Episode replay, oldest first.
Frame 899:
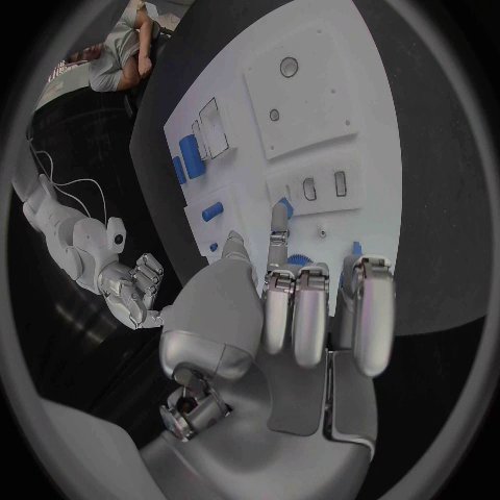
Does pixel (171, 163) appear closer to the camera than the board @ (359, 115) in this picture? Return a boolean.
False
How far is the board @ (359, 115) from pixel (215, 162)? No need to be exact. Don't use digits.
Twenty-one centimetres.
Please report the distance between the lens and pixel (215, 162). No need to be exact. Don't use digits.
Twenty-one centimetres.
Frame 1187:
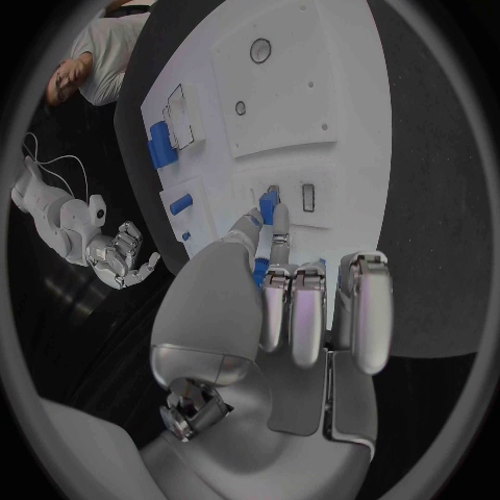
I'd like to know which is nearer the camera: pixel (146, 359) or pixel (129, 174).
Pixel (129, 174).
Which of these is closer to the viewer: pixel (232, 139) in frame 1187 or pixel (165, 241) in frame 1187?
Pixel (232, 139) in frame 1187.
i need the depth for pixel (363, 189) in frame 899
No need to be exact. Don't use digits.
Twelve centimetres.
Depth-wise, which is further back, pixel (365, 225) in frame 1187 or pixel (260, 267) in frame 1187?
Pixel (260, 267) in frame 1187.
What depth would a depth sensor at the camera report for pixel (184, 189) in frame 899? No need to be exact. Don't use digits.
Twenty-seven centimetres.
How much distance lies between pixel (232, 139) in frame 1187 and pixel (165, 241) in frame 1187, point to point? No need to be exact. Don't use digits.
Thirty-five centimetres.
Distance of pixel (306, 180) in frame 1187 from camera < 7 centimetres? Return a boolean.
False
